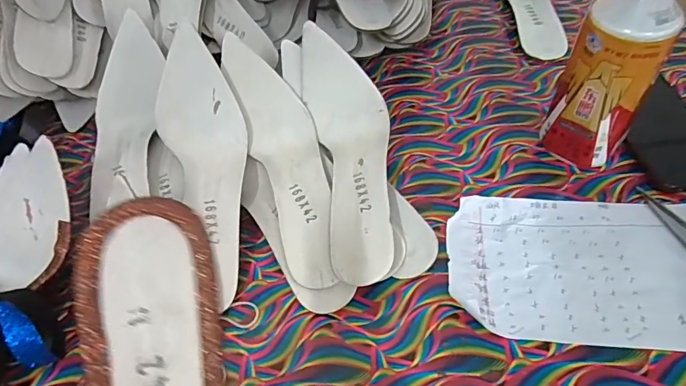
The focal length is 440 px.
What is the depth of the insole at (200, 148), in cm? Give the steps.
Endpoints: (182, 23), (222, 310)
Actual size ~ 26.5 cm
Size in the image = sqrt((222 - 182)**2 + (310 - 23)**2) = 290 px
Distance = focal length * actual size / size in the image = 440 * 26.5 / 290 = 40.2 cm
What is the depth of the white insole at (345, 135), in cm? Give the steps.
Endpoints: (313, 23), (359, 286)
Actual size ~ 24.4 cm
Size in the image = sqrt((359 - 313)**2 + (286 - 23)**2) = 267 px
Distance = focal length * actual size / size in the image = 440 * 24.4 / 267 = 40.2 cm
